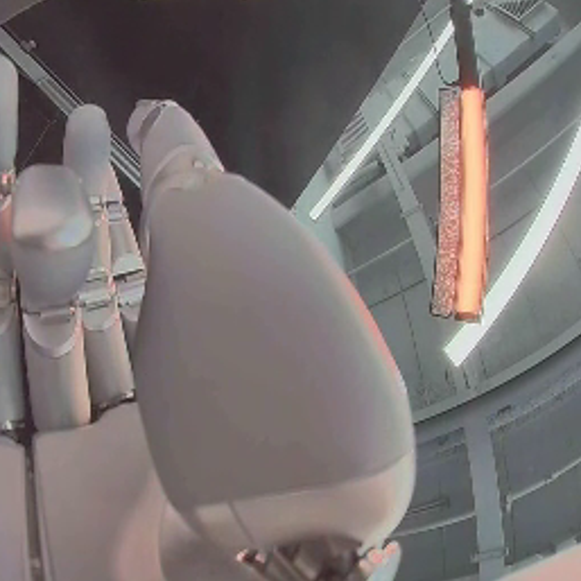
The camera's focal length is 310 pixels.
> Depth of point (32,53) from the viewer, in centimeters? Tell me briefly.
Point (32,53) lies at roughly 57.8 cm from the camera.
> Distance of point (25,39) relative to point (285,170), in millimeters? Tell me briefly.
The distance from point (285,170) to point (25,39) is 1076 mm.
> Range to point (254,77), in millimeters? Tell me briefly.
Point (254,77) appears at a camera distance of 913 mm.
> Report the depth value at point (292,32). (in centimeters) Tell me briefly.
Point (292,32) lies at roughly 86.7 cm from the camera.
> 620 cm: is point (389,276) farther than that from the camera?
No.
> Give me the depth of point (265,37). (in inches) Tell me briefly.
From where the picture was taken, point (265,37) is about 33.2 in away.
